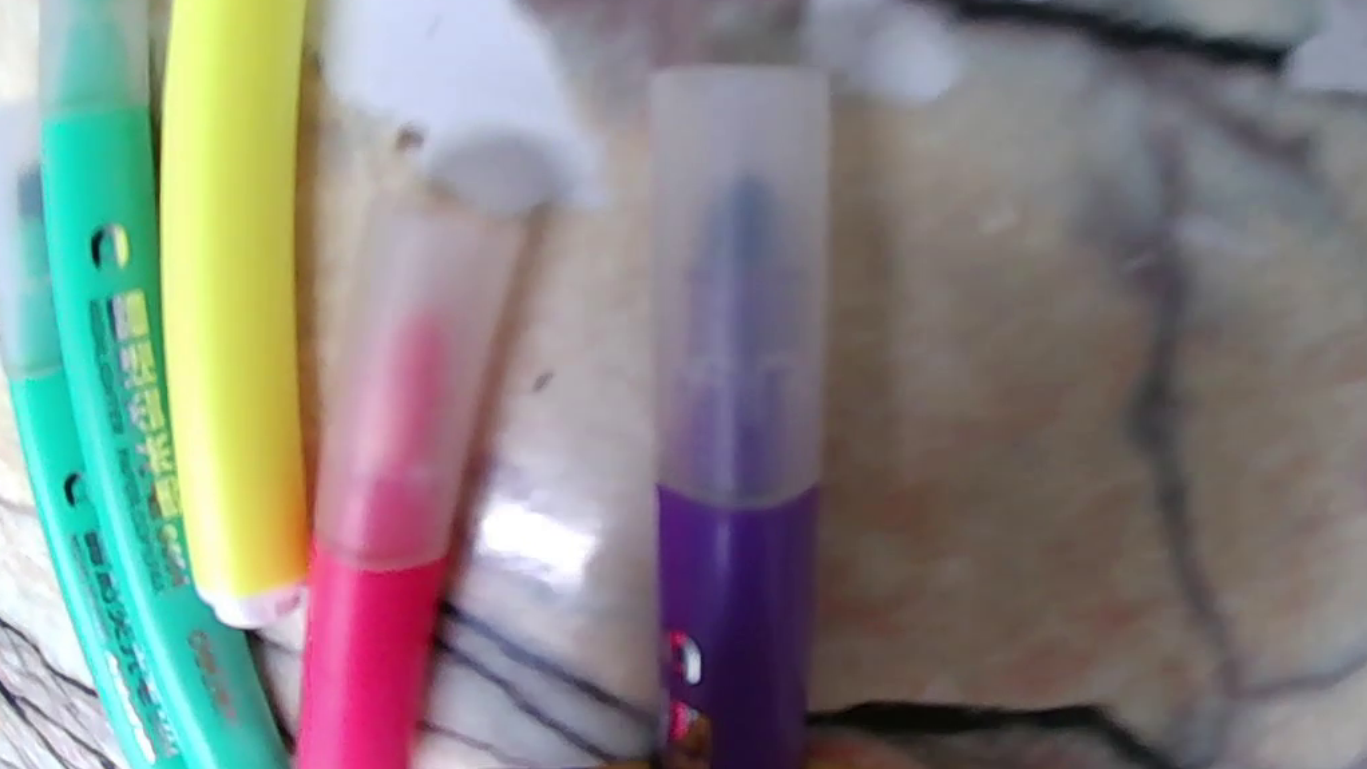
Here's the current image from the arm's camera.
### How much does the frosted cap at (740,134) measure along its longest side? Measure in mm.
About 36 millimeters.

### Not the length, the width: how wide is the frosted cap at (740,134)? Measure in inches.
About 0.6 inches.

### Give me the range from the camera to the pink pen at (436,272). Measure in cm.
About 8.3 centimeters.

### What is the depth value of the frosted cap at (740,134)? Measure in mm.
About 71 millimeters.

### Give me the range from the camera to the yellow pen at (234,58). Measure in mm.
About 78 millimeters.

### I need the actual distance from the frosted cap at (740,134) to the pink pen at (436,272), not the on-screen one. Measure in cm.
About 3.3 centimeters.

